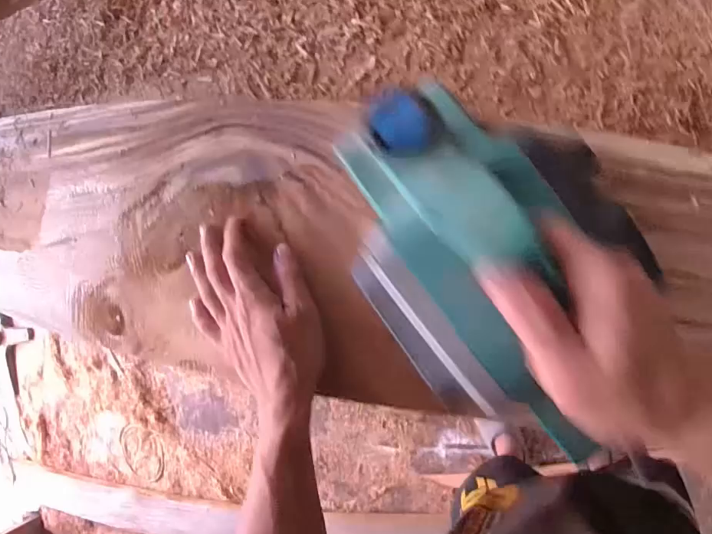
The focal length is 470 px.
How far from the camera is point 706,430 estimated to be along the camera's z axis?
16.6cm

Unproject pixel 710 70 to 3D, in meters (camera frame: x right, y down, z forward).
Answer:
(0.353, -0.216, 0.357)

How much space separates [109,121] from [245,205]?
0.223 meters

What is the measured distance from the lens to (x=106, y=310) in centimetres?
46.1

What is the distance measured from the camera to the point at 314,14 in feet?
1.511

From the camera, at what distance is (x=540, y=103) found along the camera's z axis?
40.3cm

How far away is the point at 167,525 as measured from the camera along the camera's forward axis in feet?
4.939

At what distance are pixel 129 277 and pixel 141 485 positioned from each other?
1.545 metres

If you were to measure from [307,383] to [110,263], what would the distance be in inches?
10.50

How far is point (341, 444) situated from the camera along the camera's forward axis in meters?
1.373

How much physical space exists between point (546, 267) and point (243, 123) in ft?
1.068

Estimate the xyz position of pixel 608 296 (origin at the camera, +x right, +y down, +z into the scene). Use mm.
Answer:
(108, 13, 182)

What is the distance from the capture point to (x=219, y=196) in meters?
0.425

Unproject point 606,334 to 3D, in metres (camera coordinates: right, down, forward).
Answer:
(0.104, 0.029, 0.176)

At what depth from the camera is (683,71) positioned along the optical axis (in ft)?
1.200

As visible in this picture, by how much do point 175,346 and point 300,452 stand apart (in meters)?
0.170

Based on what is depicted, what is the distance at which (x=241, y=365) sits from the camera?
0.382m

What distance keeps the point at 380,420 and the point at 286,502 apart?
3.471 feet
